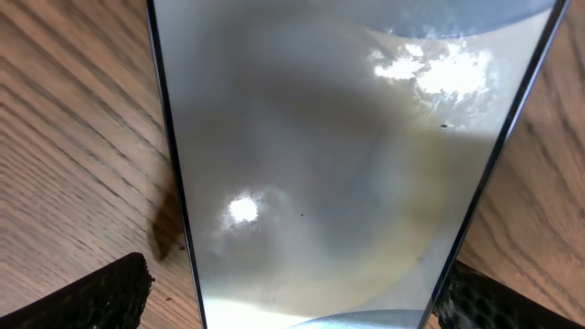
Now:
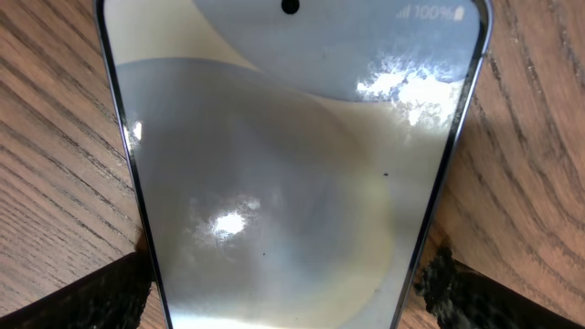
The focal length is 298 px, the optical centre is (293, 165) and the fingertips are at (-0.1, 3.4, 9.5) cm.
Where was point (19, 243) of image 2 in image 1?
[39, 202]
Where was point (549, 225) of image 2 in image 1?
out of view
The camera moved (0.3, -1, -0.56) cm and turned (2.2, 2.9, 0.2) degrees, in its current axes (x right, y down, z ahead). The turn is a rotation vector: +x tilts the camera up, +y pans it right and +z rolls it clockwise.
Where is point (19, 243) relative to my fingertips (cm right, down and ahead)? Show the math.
In image 1: (39, 202)
Lens distortion: small
Corrected for the turn = (39, 202) rotated by (-2.2, -2.9, -0.2) degrees = (10, 217)
Disparity in y = 217 - 243 = -26 px
Pixels from centre = 217 - 165 = 52 px
Depth = (focal length * move down - pixels from centre * move ahead) / disparity = (298 * (-1) - 52 * (-0.56)) / (-26) = (-298 - (-29.12)) / (-26) = -268.88 / (-26) = 10.3 cm
Right of the camera = (x - centre x) * depth / focal length = (19 - 293) * 10.3 / 298 = -9.5 cm
Down from the camera = (y - centre y) * depth / focal length = (243 - 165) * 10.3 / 298 = 2.7 cm
Offset = (right, down, depth) - fingertips = (-9.5, 2.7, 10.3) - (-0.1, 3.4, 9.5) = (-9.4, -0.7, 0.8) cm
Between the fingers? no
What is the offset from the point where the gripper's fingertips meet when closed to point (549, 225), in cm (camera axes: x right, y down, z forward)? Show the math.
In image 1: out of view, so can't triangulate
Estimated depth ≈ 8.7 cm
Right of the camera ≈ 7.6 cm
Down from the camera ≈ 1.8 cm
Offset = (right, down, depth) - fingertips = (7.6, 1.8, 8.7) - (-0.1, 3.4, 9.5) = (7.7, -1.6, -0.8) cm
Between the fingers? no
